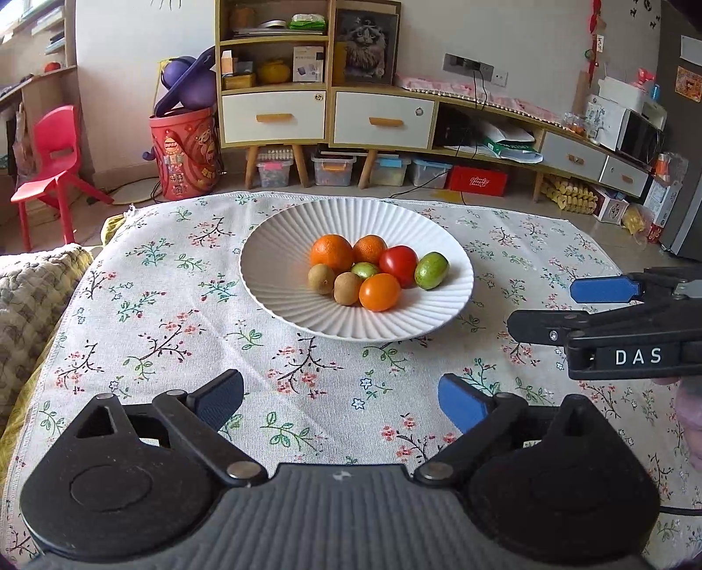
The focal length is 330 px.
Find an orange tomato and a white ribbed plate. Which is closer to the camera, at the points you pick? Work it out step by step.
Orange tomato: at (379, 291), depth: about 25.8 cm
White ribbed plate: at (281, 245), depth: about 31.2 cm
Comparison: 25.8 < 31.2
Closer to the camera: orange tomato
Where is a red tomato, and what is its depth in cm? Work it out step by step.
Location: (399, 263)
Opposite edges: (384, 250), (414, 274)
Span in pixels = sqrt((414 - 384)^2 + (274 - 250)^2) = 38 px
Physical span: about 3.4 cm
Depth = focal length * physical span / span in pixels = 330 * 3.4 / 38 = 29.5 cm
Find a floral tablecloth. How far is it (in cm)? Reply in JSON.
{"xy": [175, 350], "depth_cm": 23.8}
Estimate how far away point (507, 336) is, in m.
0.280
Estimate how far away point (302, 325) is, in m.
0.220
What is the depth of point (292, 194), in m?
0.433
